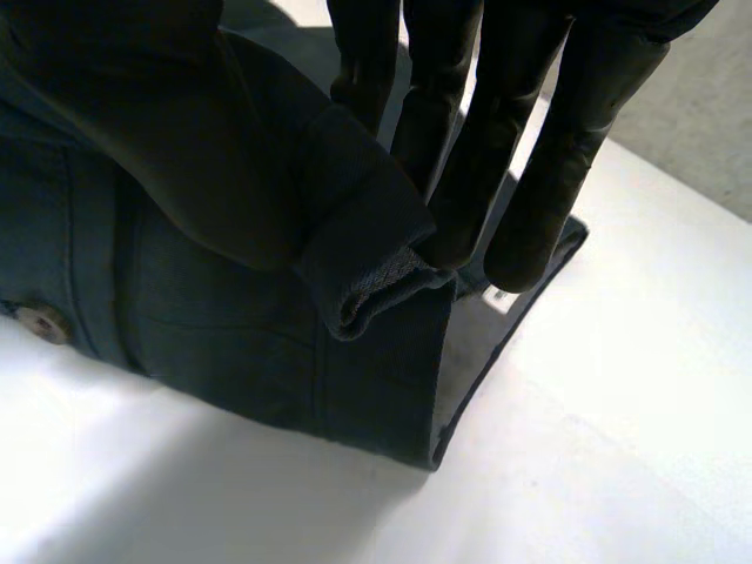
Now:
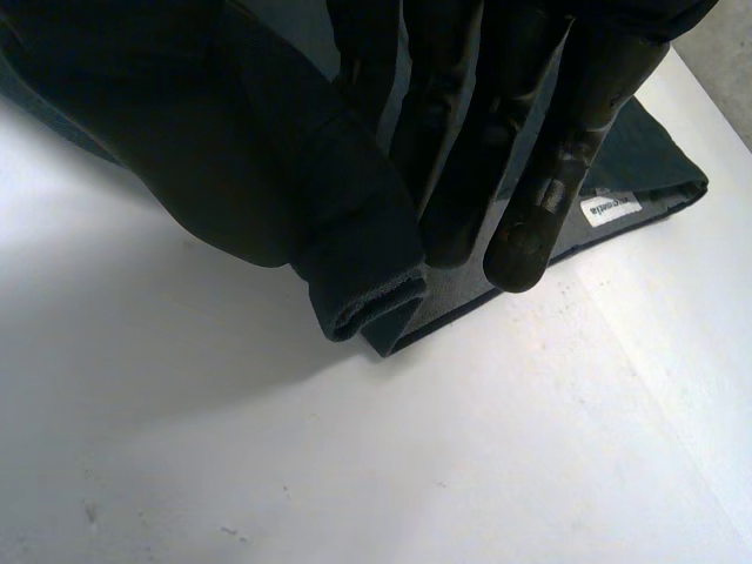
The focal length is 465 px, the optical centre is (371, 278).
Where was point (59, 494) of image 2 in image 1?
out of view
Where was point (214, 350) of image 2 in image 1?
out of view
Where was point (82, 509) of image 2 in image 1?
out of view
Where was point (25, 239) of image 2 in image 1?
out of view
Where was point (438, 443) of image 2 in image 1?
out of view
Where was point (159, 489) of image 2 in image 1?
out of view
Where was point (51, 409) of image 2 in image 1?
out of view
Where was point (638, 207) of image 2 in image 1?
hidden
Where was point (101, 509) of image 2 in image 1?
out of view
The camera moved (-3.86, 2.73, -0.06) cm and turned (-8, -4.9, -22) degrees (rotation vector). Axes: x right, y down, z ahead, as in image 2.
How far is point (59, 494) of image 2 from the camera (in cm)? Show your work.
Match in image 1: out of view, so can't triangulate
Depth by eye ≈ 10.0 cm
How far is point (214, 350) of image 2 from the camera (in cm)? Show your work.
Match in image 1: out of view, so can't triangulate
Depth by eye ≈ 12.9 cm
